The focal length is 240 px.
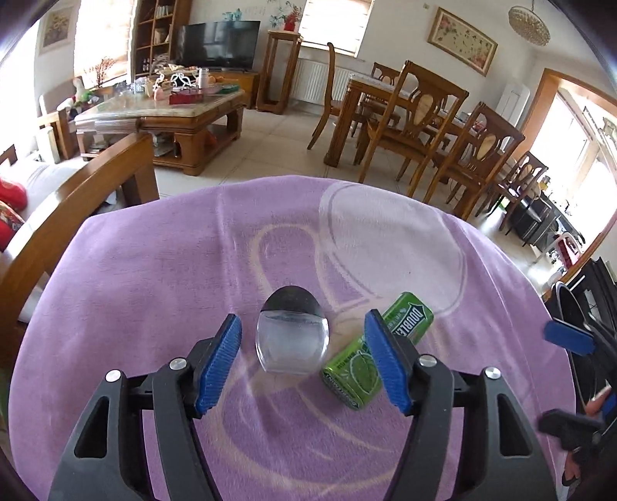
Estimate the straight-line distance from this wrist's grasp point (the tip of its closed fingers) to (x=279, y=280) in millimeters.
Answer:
34

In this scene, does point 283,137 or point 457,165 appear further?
point 283,137

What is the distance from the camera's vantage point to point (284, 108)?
2695mm

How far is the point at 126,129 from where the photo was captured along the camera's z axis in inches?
45.27

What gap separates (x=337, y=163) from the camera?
189.6cm

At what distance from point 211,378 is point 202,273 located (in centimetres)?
8.0

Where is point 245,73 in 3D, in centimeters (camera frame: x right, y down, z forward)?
(-73.1, -231.2, 226.4)

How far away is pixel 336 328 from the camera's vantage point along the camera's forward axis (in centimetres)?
14.2

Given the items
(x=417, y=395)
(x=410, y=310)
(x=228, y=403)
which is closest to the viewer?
(x=417, y=395)

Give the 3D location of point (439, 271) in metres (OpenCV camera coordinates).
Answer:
(0.122, 0.012, 0.190)

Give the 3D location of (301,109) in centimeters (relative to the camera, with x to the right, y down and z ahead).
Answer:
(-2.3, -209.0, 288.3)

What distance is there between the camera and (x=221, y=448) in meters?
0.084

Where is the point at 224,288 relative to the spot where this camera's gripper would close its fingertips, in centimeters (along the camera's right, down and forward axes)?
(-4.8, -1.6, 0.9)

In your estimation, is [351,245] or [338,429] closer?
[338,429]

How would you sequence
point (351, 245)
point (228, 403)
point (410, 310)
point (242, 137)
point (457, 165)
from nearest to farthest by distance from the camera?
1. point (228, 403)
2. point (410, 310)
3. point (351, 245)
4. point (457, 165)
5. point (242, 137)

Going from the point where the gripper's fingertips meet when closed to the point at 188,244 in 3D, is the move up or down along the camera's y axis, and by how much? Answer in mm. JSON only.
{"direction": "up", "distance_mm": 44}

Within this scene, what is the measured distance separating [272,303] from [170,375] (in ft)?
0.246

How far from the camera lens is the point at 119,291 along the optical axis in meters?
0.115

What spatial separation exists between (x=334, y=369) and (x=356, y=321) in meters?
0.046

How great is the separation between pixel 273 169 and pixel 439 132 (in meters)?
1.234

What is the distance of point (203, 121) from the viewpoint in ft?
4.114

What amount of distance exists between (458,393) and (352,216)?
6.53 inches

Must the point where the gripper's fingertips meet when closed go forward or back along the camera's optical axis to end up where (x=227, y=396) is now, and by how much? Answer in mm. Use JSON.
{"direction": "back", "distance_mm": 28}

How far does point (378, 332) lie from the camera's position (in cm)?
10.1

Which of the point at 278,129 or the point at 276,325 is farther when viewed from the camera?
the point at 278,129

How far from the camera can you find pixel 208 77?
4.349 ft

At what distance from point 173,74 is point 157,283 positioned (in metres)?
2.232
